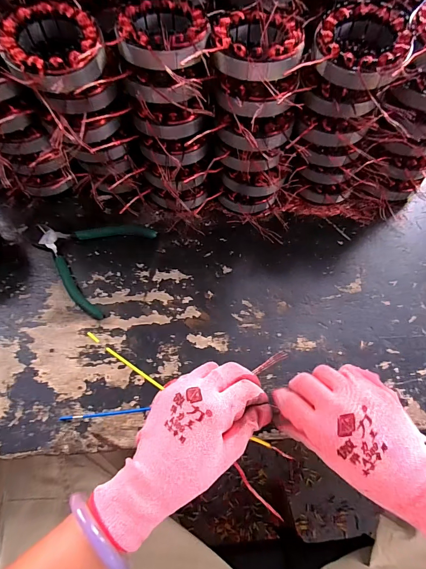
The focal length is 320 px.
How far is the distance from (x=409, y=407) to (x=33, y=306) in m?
0.429

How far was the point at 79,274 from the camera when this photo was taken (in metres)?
0.394

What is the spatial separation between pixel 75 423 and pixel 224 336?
0.574 feet

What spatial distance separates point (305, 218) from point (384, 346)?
0.631 ft

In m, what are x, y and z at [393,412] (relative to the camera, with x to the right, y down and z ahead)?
(0.136, 0.096, 0.238)

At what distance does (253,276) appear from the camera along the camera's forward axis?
40.5cm

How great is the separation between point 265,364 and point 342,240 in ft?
0.698

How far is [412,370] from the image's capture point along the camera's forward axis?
35.3 centimetres

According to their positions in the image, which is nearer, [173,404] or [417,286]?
[173,404]

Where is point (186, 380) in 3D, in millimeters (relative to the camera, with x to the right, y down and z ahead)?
(-22, 82, 274)

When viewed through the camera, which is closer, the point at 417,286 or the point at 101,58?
the point at 101,58

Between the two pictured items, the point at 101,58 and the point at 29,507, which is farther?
the point at 29,507

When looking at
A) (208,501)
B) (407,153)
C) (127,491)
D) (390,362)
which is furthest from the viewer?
(208,501)

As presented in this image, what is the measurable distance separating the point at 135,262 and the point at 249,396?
22.5cm

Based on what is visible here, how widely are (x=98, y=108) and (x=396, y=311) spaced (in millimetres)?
403

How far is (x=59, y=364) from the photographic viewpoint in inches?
13.62

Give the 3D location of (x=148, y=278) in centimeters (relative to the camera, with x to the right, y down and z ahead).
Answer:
(-7.9, -0.7, 39.9)

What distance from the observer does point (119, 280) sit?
1.299 ft

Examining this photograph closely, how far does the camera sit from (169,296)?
1.271 feet

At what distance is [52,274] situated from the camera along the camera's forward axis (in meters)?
0.394

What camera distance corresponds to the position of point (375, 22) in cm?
31.6

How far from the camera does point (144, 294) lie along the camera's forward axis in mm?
388

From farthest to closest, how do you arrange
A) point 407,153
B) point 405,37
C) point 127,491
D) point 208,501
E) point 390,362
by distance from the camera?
1. point 208,501
2. point 407,153
3. point 390,362
4. point 405,37
5. point 127,491
